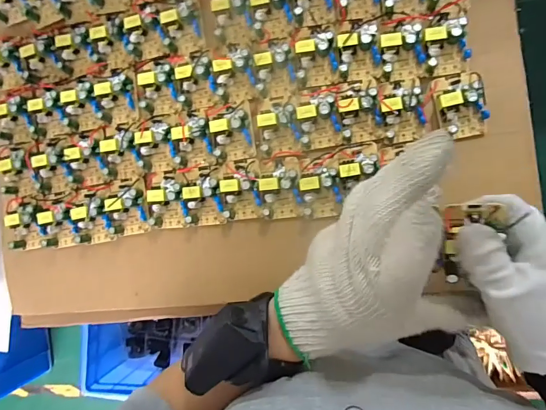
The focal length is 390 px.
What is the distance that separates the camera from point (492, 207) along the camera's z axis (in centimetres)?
23.1

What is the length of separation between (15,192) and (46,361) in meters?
1.197

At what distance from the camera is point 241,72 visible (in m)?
0.344

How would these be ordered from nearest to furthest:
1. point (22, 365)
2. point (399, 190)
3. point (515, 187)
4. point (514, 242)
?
point (399, 190) < point (514, 242) < point (515, 187) < point (22, 365)

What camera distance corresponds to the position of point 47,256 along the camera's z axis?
1.245 feet

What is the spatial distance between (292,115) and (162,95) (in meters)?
0.125

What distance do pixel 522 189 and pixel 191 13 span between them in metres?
0.321

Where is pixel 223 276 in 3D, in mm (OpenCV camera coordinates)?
(-45, 65, 352)

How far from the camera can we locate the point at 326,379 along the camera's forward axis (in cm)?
26.9

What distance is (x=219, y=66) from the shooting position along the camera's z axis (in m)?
0.336

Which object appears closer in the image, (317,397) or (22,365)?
(317,397)

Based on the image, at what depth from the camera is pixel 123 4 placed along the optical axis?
367 mm

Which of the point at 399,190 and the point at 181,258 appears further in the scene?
the point at 181,258

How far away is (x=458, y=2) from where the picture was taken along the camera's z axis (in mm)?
316

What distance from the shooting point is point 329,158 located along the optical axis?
32.9cm

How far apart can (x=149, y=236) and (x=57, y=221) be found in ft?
0.291

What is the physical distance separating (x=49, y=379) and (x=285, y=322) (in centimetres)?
162.3

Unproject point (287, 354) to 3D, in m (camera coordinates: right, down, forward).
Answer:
(0.010, 0.104, 0.269)

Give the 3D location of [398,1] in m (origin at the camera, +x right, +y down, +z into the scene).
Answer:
(0.106, -0.171, 0.327)

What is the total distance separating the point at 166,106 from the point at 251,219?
0.130m

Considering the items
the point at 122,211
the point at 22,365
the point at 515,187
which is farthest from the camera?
the point at 22,365

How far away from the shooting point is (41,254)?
0.379m
